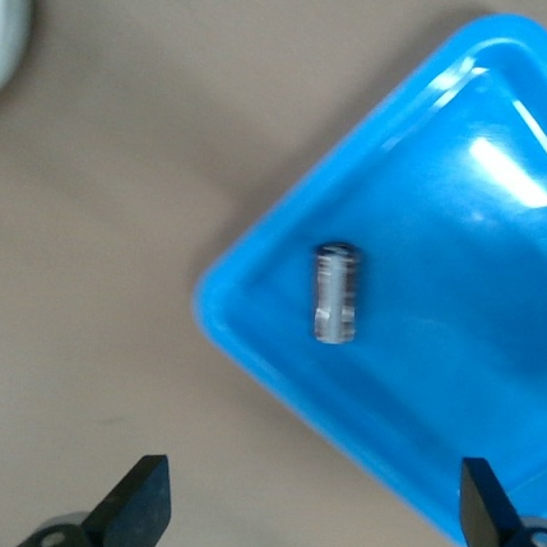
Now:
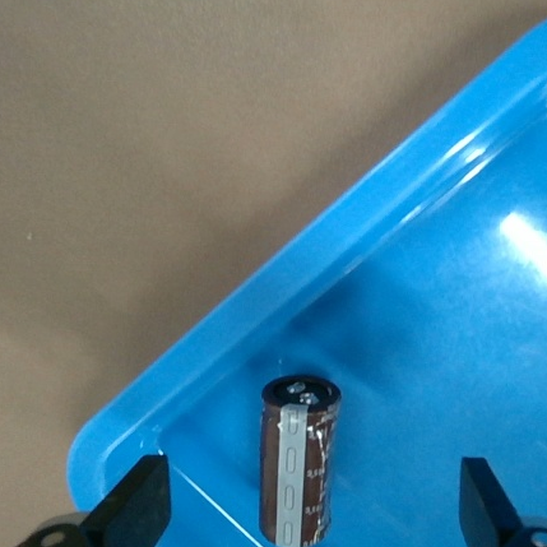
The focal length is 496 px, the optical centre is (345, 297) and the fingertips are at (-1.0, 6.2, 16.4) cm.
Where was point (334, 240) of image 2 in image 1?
[355, 154]
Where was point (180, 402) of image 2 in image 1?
[258, 261]
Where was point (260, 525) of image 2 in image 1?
[312, 337]
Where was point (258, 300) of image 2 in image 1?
[311, 191]
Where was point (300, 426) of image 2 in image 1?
[336, 266]
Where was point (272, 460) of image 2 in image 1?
[319, 289]
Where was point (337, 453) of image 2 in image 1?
[359, 290]
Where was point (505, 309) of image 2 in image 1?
[455, 194]
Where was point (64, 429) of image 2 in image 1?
[185, 281]
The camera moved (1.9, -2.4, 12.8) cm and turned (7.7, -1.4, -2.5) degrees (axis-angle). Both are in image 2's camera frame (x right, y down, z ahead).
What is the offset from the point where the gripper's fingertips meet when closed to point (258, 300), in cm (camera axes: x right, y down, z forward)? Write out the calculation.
Same point in image 1: (311, 191)
Lens distortion: small
Corrected for the turn = (311, 191) rotated by (-7.7, 1.4, 2.5) degrees = (327, 258)
Disparity in x = 327 − 258 = 69 px
Pixels from centre = 327 − 345 = -18 px
Depth = (focal length × move right − pixels from centre × move ahead) / disparity = (496 × 1.9 − (-18) × 12.8) / 69 = (942.4 − (-230.4)) / 69 = 1172.8 / 69 = 17.0 cm
Right of the camera = (x − centre x) × depth / focal length = (258 − 345) × 17.0 / 496 = -3.0 cm
Down from the camera = (y − centre y) × depth / focal length = (300 − 297) × 17.0 / 496 = 0.1 cm
From the fingertips = (right, down, depth) − fingertips = (-3.0, 0.1, 17.0) − (-1.0, 6.2, 16.4) = (-2.0, -6.1, 0.6) cm
Between the fingers? no
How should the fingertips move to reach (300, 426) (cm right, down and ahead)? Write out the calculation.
Same point in image 1: (336, 266)
Lens distortion: small
Corrected for the turn = (336, 266) rotated by (-7.7, 1.4, 2.5) degrees = (348, 333)
Disparity in y = 333 − 426 = -93 px
Pixels from centre = 333 − 297 = 36 px
Depth = (focal length × move down − pixels from centre × move ahead) / disparity = (496 × (-2.4) − 36 × 12.8) / (-93) = (-1190.4 − 460.8) / (-93) = -1651.2 / (-93) = 17.8 cm
Right of the camera = (x − centre x) × depth / focal length = (300 − 345) × 17.8 / 496 = -1.6 cm
Down from the camera = (y − centre y) × depth / focal length = (426 − 297) × 17.8 / 496 = 4.6 cm
From the fingertips = (right, down, depth) − fingertips = (-1.6, 4.6, 17.8) − (-1.0, 6.2, 16.4) = (-0.6, -1.6, 1.4) cm
Between the fingers? maybe
